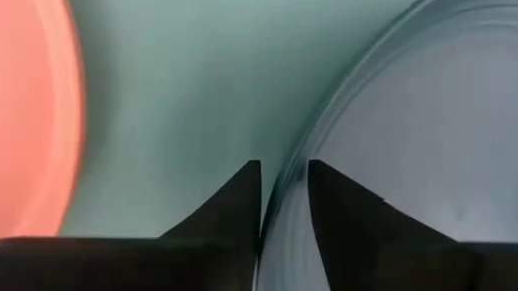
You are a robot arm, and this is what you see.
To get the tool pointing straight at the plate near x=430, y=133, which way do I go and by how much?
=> 2.4 in to the right; 0.2 in up
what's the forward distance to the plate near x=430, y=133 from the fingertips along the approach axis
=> Approximately 0.8 in
